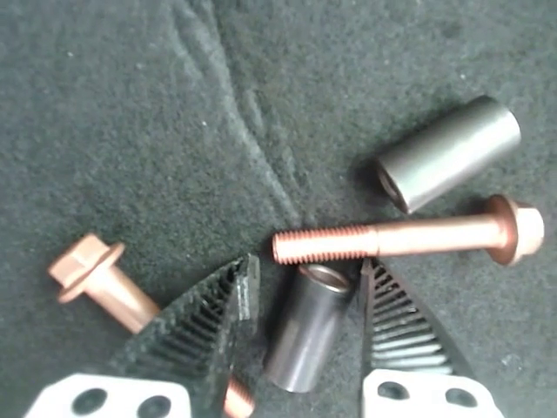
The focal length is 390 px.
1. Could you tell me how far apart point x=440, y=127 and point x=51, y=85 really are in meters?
Roughly 0.120 m
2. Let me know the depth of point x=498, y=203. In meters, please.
Roughly 0.132 m
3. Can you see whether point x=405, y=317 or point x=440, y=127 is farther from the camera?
Point x=440, y=127
